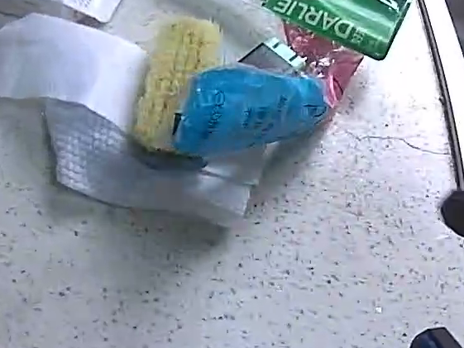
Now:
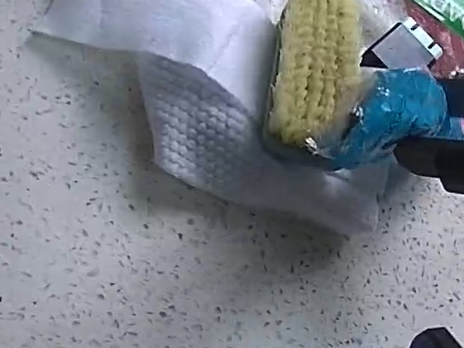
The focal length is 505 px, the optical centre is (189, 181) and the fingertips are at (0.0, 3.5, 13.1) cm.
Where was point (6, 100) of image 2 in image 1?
out of view
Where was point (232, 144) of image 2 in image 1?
[113, 159]
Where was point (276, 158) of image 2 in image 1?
[149, 166]
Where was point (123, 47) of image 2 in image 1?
[30, 95]
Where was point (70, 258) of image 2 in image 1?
out of view
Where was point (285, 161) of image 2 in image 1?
[157, 168]
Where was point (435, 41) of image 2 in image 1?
[301, 52]
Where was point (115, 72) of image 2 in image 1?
[30, 113]
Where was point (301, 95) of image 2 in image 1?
[157, 111]
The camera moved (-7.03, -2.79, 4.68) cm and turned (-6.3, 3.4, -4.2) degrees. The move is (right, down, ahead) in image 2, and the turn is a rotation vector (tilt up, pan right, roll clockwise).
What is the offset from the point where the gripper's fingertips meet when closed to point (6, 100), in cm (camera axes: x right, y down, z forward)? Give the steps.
In image 1: out of view, so can't triangulate
Depth by eye ≈ 21.0 cm
Right of the camera ≈ -8.1 cm
Down from the camera ≈ -3.6 cm
From the fingertips = (right, down, depth) - fingertips = (-8.1, -3.6, 21.0) - (0.0, 3.5, 13.1) = (-8.1, -7.1, 7.9) cm
Would the fingertips close on that exact spot? no
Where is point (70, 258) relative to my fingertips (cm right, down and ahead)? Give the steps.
In image 1: out of view, so can't triangulate
Depth by eye ≈ 19.4 cm
Right of the camera ≈ -4.7 cm
Down from the camera ≈ 3.1 cm
From the fingertips = (right, down, depth) - fingertips = (-4.7, 3.1, 19.4) - (0.0, 3.5, 13.1) = (-4.7, -0.4, 6.3) cm
Would the fingertips close on that exact spot? no
